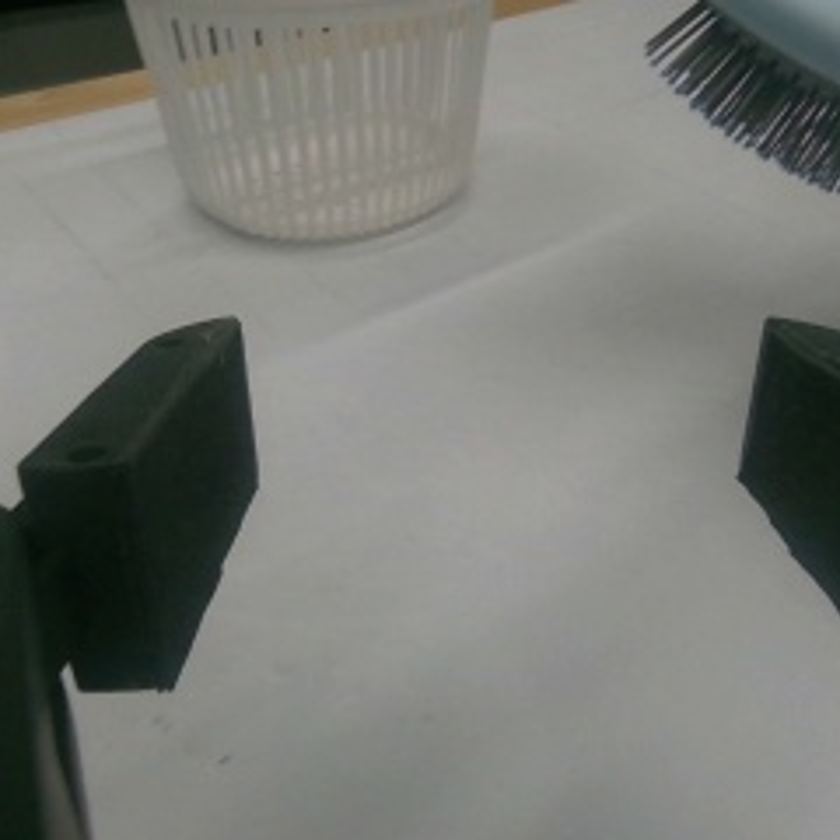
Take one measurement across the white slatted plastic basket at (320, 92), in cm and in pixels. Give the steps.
Real size: about 11.9 cm
Edge pixels: (166, 120), (477, 120)
Apparent size = 477 - 166 = 311 px
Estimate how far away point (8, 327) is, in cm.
25.3
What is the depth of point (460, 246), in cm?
30.6
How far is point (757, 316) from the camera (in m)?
0.282
